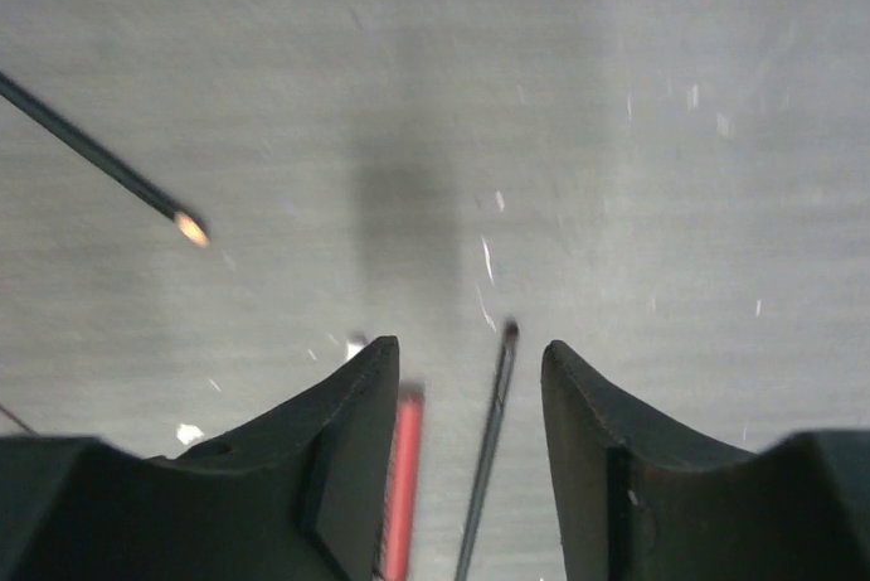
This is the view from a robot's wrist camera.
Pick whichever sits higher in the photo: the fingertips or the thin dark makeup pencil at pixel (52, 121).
the thin dark makeup pencil at pixel (52, 121)
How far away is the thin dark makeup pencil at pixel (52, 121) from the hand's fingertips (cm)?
18.4
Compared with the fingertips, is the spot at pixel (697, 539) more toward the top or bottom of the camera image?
bottom
